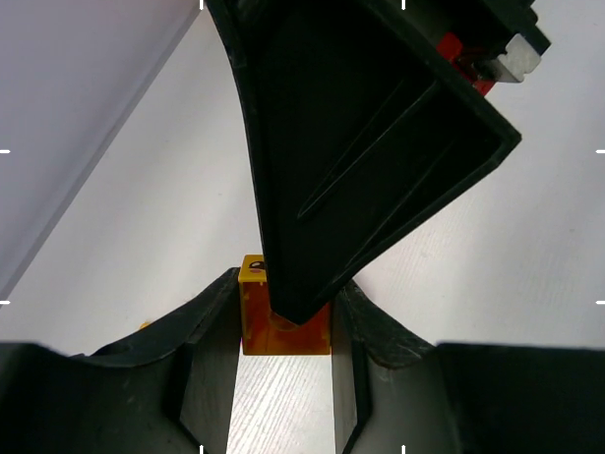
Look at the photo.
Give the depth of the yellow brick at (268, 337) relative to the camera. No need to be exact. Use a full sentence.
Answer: The yellow brick at (268, 337) appears at a camera distance of 13 cm.
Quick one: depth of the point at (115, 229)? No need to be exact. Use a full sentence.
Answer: The range from the camera to the point at (115, 229) is 52 cm.
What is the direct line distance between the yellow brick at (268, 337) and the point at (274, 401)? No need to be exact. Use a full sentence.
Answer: The real-world distance between the yellow brick at (268, 337) and the point at (274, 401) is approximately 30 cm.
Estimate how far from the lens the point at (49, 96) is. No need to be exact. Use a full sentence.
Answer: Relative to the camera, the point at (49, 96) sits at a depth of 51 cm.
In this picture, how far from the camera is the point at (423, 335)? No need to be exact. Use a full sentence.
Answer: The distance between the lens and the point at (423, 335) is 39 cm.
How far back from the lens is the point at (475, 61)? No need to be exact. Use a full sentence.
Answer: In this image, the depth of the point at (475, 61) is roughly 10 cm.
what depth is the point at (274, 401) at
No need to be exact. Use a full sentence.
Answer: The point at (274, 401) appears at a camera distance of 40 cm.
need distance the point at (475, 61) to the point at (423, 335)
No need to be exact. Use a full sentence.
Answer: The Euclidean distance from the point at (475, 61) to the point at (423, 335) measures 34 cm.
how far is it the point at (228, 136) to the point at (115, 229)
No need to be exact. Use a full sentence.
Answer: The segment joining the point at (228, 136) and the point at (115, 229) has a length of 20 cm.
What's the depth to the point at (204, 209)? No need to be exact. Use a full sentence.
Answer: The image puts the point at (204, 209) at a depth of 50 cm.
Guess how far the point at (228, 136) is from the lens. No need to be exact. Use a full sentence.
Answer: The distance from the camera to the point at (228, 136) comes out to 53 cm.
